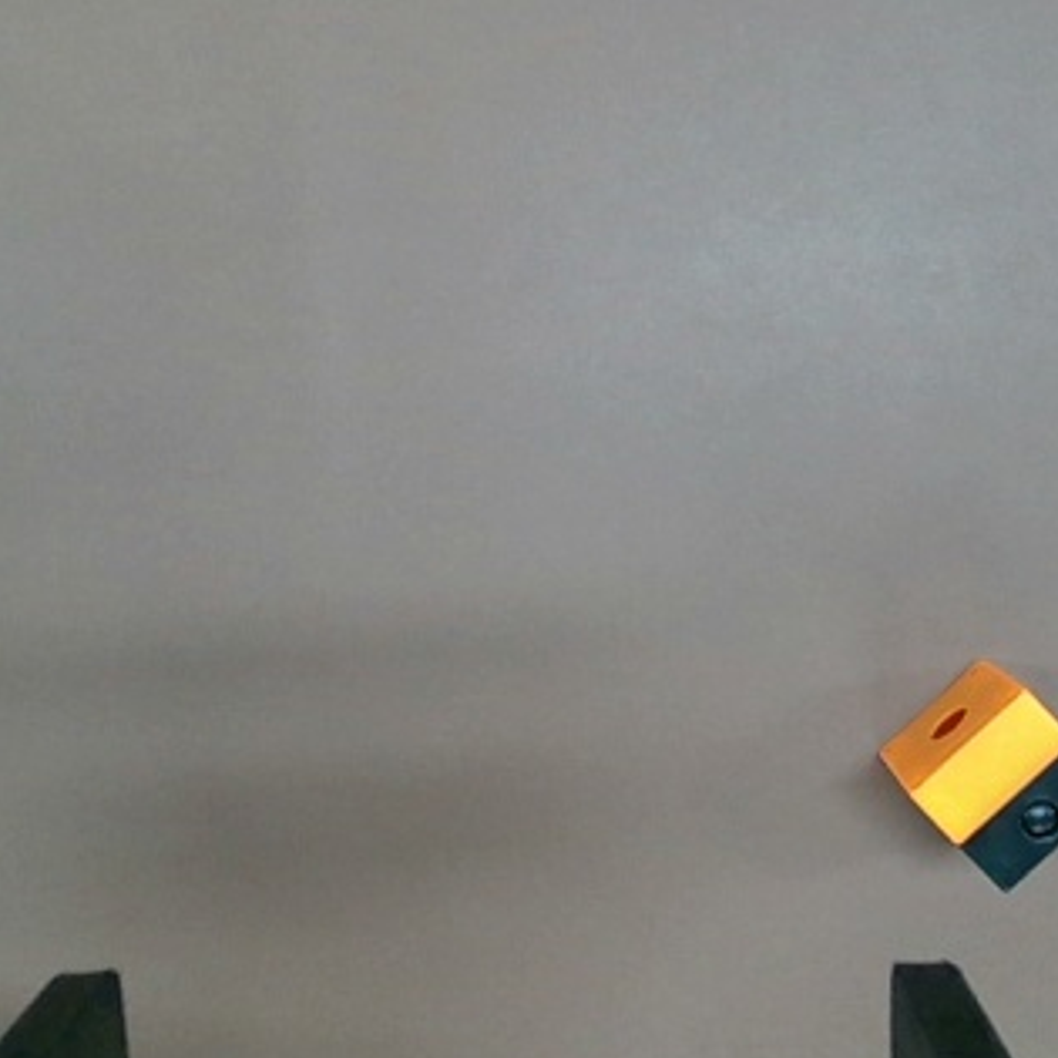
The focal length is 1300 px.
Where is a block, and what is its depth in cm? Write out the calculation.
Pixel: (985, 760)
Edges: (938, 828), (1053, 720)
Size in pixels = √((1053 - 938)² + (828 - 720)²) = 158 px
True size ≈ 7.1 cm
Distance from the camera = focal length × true size / size in pixels = 1300 × 7.1 / 158 = 58.4 cm
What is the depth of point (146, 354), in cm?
65.1
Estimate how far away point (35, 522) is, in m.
0.659
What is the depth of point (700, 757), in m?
0.663
